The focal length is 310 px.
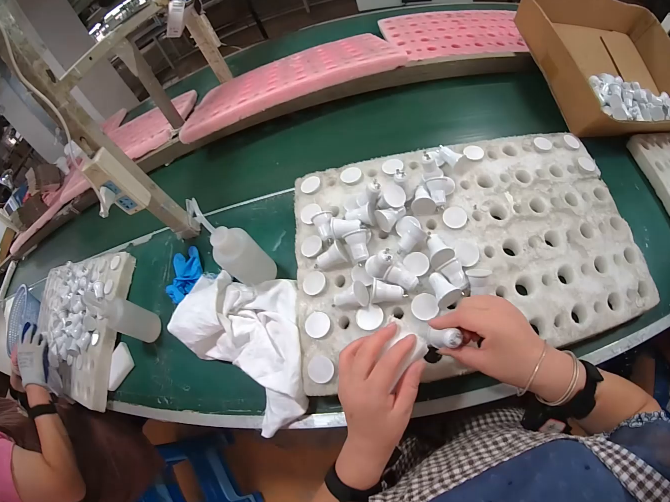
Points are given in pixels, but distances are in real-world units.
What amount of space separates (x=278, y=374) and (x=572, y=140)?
639 mm

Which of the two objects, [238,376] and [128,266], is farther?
[128,266]

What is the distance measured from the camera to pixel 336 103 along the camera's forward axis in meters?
0.695

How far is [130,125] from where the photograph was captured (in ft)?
2.825

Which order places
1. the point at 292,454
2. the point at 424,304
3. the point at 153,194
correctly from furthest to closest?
the point at 292,454
the point at 153,194
the point at 424,304

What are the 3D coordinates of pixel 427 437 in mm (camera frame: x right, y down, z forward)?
(136, 286, 390)

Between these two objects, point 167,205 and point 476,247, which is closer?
point 476,247

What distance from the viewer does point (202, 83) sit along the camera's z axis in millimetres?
962

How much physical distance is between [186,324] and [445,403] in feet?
1.292

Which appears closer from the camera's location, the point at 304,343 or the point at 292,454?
the point at 304,343

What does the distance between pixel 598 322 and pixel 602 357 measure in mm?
67

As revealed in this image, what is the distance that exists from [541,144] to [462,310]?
36.9 cm

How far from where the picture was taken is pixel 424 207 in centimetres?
43.1

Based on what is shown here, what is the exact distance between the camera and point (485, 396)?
0.337m

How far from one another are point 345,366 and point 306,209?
0.267m

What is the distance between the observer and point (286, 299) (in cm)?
44.1

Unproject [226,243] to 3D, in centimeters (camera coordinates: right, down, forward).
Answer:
(-14.9, -1.1, 40.2)

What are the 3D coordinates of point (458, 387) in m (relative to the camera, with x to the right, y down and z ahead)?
(0.160, 0.179, 0.350)

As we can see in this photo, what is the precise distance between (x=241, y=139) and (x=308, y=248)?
429 millimetres

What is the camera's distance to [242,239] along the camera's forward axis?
414mm

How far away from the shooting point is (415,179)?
46.0 cm

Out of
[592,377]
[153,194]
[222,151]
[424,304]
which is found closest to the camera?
[592,377]

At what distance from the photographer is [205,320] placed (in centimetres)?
43.4
